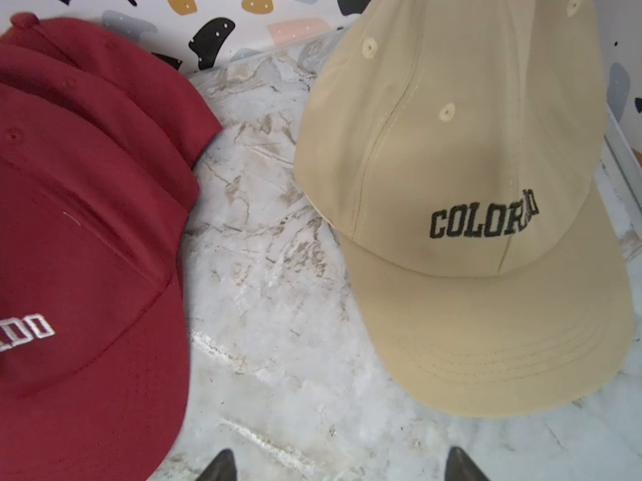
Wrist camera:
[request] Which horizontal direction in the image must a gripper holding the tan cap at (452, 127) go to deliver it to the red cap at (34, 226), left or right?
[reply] left
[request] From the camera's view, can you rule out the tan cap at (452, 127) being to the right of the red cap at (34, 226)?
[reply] no
